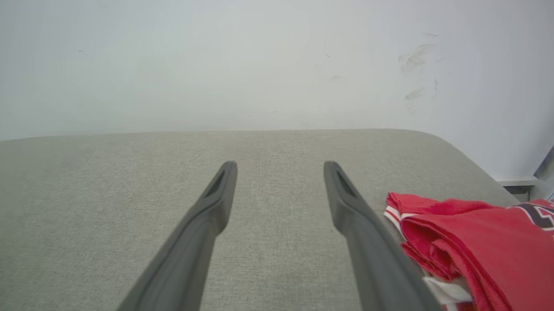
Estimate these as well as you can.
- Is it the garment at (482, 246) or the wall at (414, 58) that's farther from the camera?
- In this photo, of the garment at (482, 246) and the wall at (414, 58), the more distant one is the wall.
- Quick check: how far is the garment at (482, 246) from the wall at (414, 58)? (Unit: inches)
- The straight-line distance between the garment at (482, 246) and the wall at (414, 58) is 19.9 inches.
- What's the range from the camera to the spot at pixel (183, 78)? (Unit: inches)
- The distance between the lens and the spot at pixel (183, 78) is 22.1 inches.
